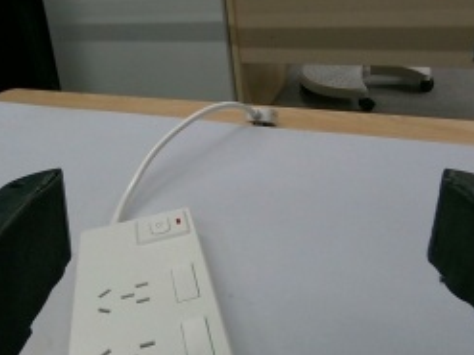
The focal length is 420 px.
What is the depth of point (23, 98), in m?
0.725
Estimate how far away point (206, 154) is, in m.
0.436
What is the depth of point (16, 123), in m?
0.586
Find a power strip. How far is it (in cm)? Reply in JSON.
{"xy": [146, 329], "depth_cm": 22.9}
